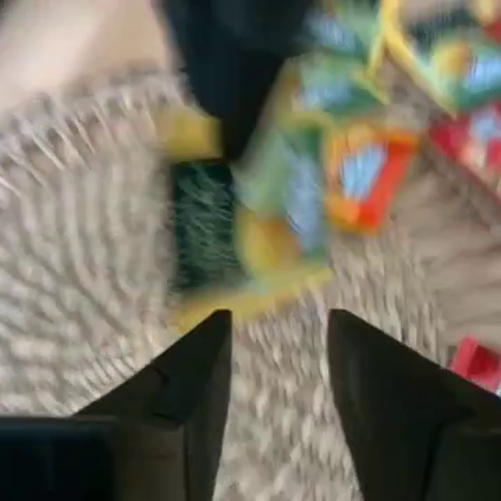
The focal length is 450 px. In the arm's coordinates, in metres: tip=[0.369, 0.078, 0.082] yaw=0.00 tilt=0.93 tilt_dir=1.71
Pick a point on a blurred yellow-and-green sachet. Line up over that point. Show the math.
Blurred yellow-and-green sachet: at (231, 230)
Where the gripper would land: (301, 408)
Error right in the picture ≈ -0.027 m
Error up in the picture ≈ 0.085 m
Picture right, in the arm's axes = (cos(yaw), sin(yaw)) = (cos(0.00), sin(0.00)) = (1.000, 0.000)
Picture up, in the arm's axes = (-sin(yaw), cos(yaw)) = (0.000, 1.000)
Move = error right · picture right + error up · picture up = -0.027 · (1.000, 0.000) + 0.085 · (0.000, 1.000) = (-0.027, 0.085) m
Target = tip + move = (0.369, 0.078) + (-0.027, 0.085) = (0.342, 0.163) m
Length of the move = √((-0.027)² + 0.085²) = 0.089 m
Lined up already (within 0.02 m)? 0.089 ≥ 0.02, so no
